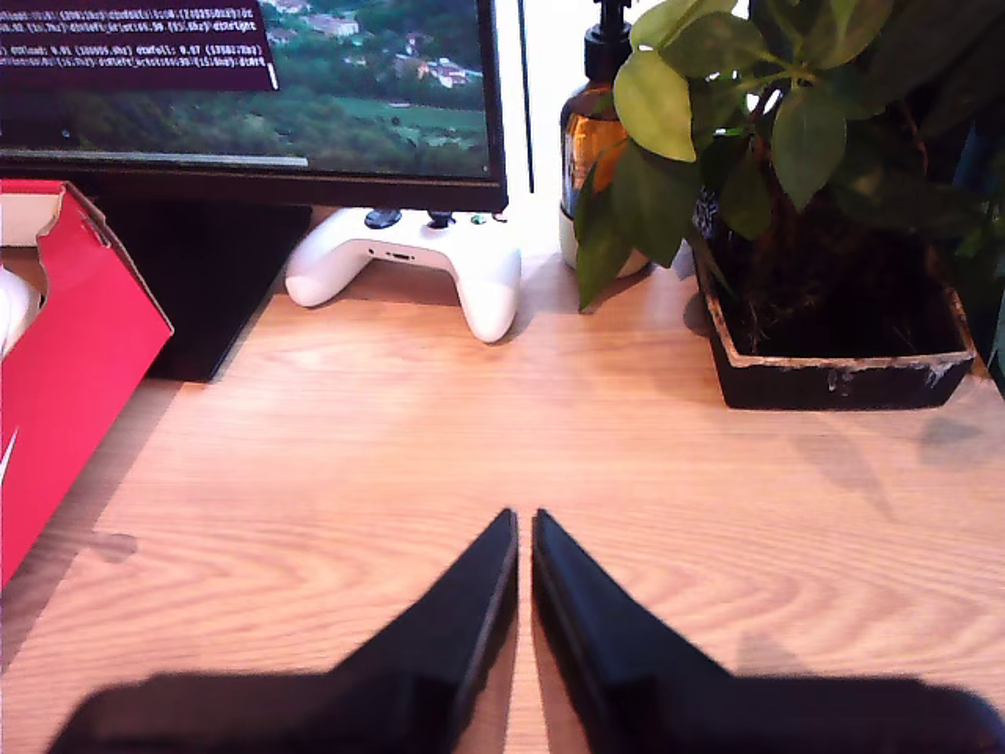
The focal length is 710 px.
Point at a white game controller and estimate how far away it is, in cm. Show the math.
Pixel: (465, 244)
Opposite edges: (302, 241), (519, 284)
Span in pixels = sqrt((519 - 302)^2 + (284 - 241)^2) = 221 px
Physical span: about 14.8 cm
Depth = focal length * physical span / span in pixels = 710 * 14.8 / 221 = 47.5 cm
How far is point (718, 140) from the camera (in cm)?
33.9
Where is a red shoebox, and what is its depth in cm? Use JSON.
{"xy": [79, 362], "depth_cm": 37.0}
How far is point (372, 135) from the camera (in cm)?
33.2
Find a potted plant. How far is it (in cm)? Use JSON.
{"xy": [782, 124], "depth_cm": 26.4}
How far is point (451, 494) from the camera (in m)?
0.368
